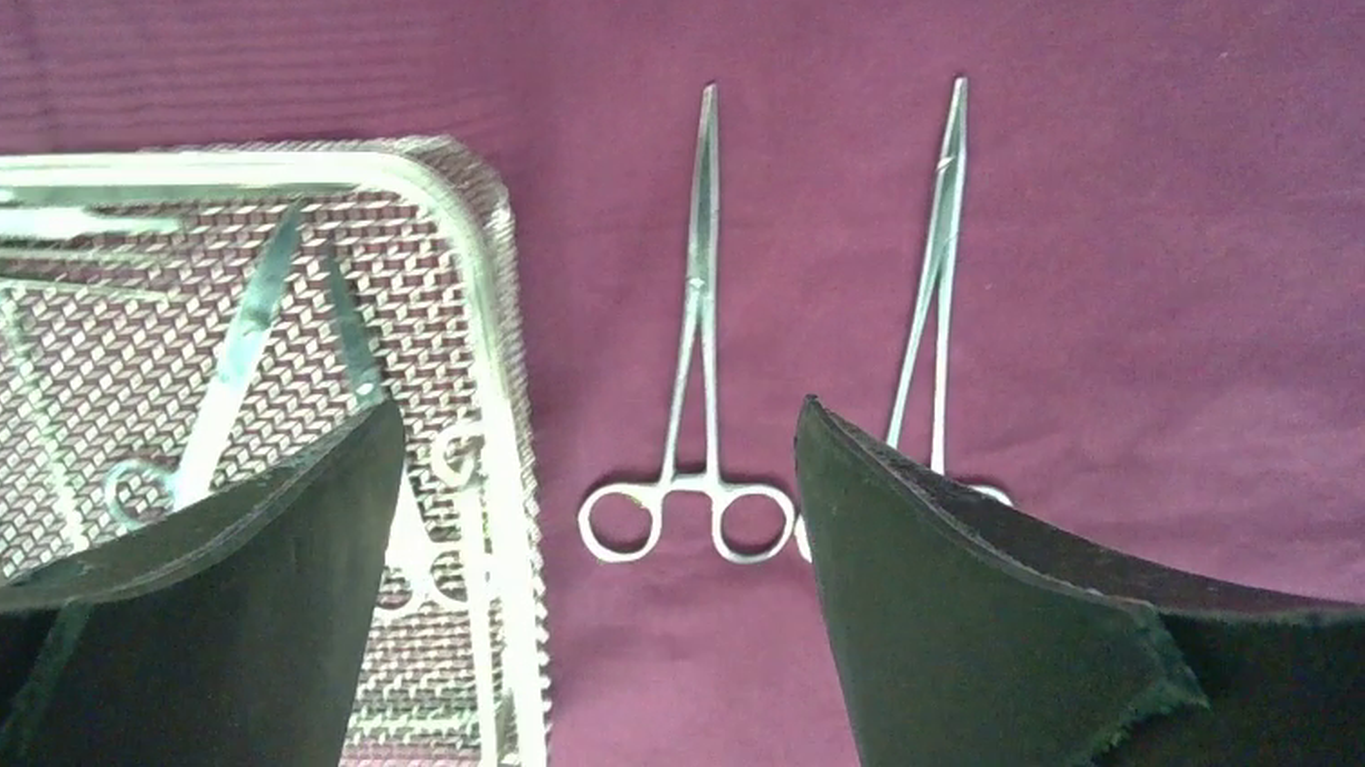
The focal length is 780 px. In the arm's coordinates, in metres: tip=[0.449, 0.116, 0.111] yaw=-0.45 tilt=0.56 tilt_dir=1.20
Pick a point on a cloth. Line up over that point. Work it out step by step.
Cloth: at (73, 24)
Going straight down, the gripper lands at: (613, 286)
Gap right in the picture ~ -0.152 m
Gap up in the picture ~ 0.075 m
Picture right, in the arm's axes = (cos(yaw), sin(yaw)) = (cos(-0.45), sin(-0.45)) = (0.900, -0.435)
Picture up, in the arm's axes = (-sin(yaw), cos(yaw)) = (0.435, 0.900)
Move = gap right * picture right + gap up * picture up = -0.152 * (0.900, -0.435) + 0.075 * (0.435, 0.900) = (-0.104, 0.134) m
Target = tip + move = (0.449, 0.116) + (-0.104, 0.134) = (0.345, 0.250) m
Length of the move = sqrt((-0.104)**2 + 0.134**2) = 0.170 m
Lined up already (within 0.02 m)? 0.170 >= 0.02, so no
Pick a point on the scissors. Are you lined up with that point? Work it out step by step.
Scissors: at (702, 482)
Going straight down, the gripper lands at: (613, 286)
Gap right in the picture ~ 0.030 m
Gap up in the picture ~ -0.068 m
Picture right, in the arm's axes = (cos(yaw), sin(yaw)) = (cos(-0.45), sin(-0.45)) = (0.900, -0.435)
Picture up, in the arm's axes = (-sin(yaw), cos(yaw)) = (0.435, 0.900)
Move = gap right * picture right + gap up * picture up = 0.030 * (0.900, -0.435) + (-0.068) * (0.435, 0.900) = (-0.003, -0.074) m
Target = tip + move = (0.449, 0.116) + (-0.003, -0.074) = (0.446, 0.042) m
Length of the move = sqrt((-0.003)**2 + (-0.074)**2) = 0.074 m
Lined up (within 0.02 m)? 0.074 >= 0.02, so no
